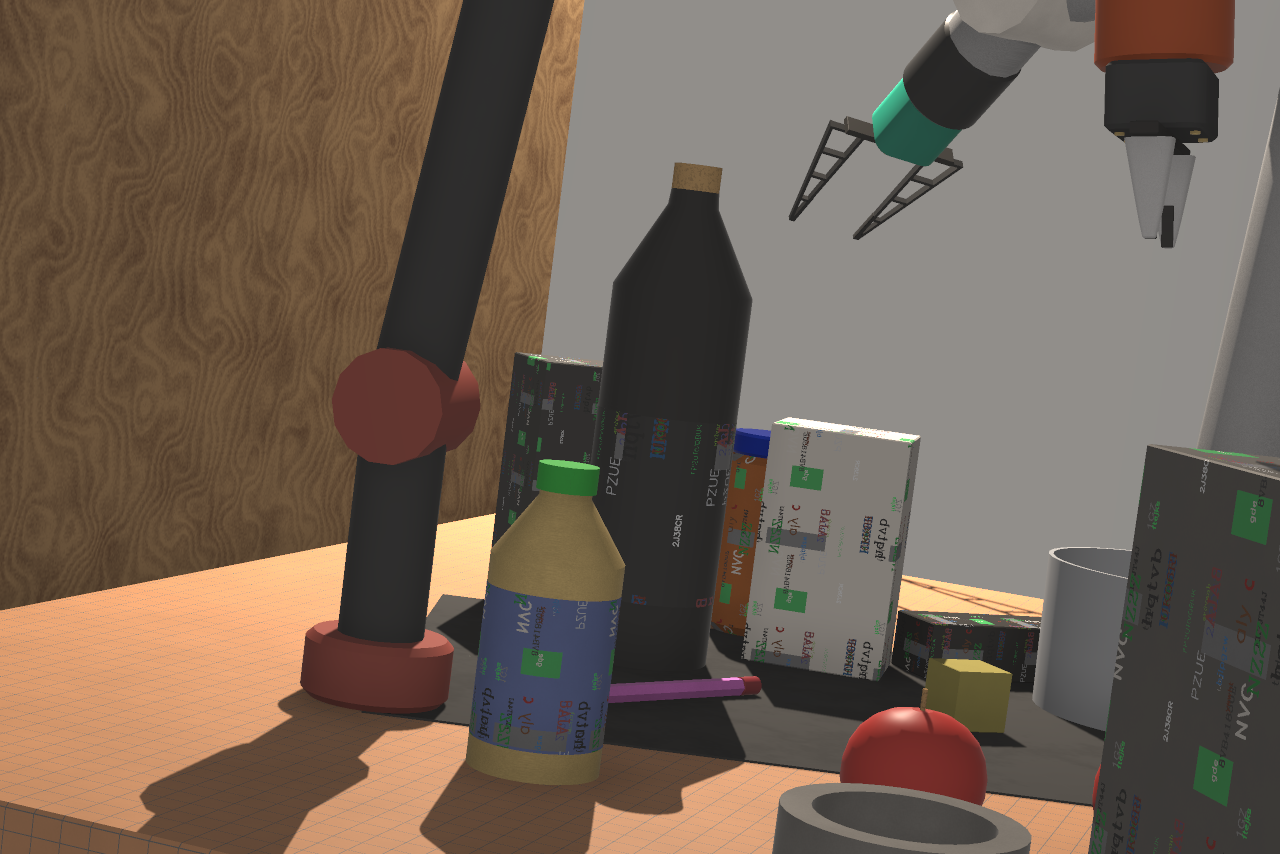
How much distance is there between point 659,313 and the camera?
1404mm

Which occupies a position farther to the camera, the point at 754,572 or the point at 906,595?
the point at 906,595

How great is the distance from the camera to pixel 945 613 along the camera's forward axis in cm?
155.3

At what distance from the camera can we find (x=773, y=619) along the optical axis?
4.889 feet

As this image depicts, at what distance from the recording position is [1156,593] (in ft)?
3.204

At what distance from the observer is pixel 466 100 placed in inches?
47.02

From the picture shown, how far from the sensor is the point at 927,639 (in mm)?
1509

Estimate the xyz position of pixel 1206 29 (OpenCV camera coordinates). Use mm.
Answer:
(271, -190, 1107)

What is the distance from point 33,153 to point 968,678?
0.620 m

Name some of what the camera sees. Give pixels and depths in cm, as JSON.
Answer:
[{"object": "pencil", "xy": [684, 689], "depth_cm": 134.2}, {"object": "box", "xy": [830, 548], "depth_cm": 147.9}]

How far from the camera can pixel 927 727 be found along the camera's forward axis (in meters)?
1.065

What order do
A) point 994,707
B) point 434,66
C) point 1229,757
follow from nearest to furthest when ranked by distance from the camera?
point 1229,757
point 994,707
point 434,66

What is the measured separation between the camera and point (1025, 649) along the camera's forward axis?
60.47 inches

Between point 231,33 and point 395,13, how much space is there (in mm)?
240

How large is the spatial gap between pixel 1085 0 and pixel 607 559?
799 mm

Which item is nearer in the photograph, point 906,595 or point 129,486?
point 129,486

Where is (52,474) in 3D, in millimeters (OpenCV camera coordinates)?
(-354, 29, 1392)

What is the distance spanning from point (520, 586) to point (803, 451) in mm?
412
